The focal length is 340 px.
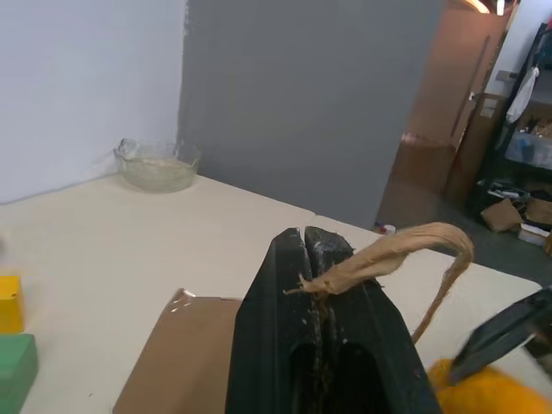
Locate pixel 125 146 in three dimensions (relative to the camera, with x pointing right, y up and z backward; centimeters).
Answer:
(-31.5, 13.9, -71.9)

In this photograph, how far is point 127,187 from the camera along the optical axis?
67.3cm

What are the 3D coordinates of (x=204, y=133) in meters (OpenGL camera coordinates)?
(-0.172, 0.194, -0.843)

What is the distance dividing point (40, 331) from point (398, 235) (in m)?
0.372

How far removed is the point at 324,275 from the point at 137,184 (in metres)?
0.669

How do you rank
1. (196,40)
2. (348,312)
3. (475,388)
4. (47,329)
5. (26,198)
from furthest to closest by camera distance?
1. (196,40)
2. (26,198)
3. (47,329)
4. (475,388)
5. (348,312)

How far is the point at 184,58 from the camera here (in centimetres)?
79.3

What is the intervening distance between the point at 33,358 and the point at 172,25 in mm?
704

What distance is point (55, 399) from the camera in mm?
270

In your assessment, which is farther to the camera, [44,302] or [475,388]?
[44,302]

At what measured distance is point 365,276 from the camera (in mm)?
66

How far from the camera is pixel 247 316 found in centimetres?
6.5

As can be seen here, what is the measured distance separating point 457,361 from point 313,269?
16.4 cm

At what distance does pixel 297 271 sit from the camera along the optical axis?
6.9 cm

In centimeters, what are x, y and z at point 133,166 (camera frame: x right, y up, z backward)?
(-26.8, 8.6, -64.6)

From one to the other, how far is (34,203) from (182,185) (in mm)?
259

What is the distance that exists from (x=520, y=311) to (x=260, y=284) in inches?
7.46

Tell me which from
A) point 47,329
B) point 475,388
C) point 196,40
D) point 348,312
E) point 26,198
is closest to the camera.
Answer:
point 348,312

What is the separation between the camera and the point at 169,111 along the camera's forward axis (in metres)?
0.819

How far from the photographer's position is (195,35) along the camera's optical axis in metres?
0.766

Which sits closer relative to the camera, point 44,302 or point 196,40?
point 44,302

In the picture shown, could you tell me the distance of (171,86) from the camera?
0.797 m
